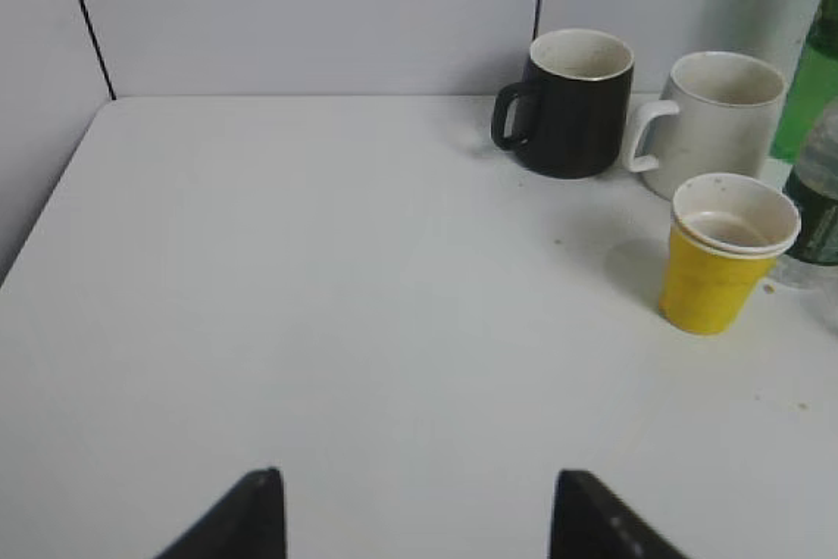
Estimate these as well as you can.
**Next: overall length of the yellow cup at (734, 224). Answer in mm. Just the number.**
98

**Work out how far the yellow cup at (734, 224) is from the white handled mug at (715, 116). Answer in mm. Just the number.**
93

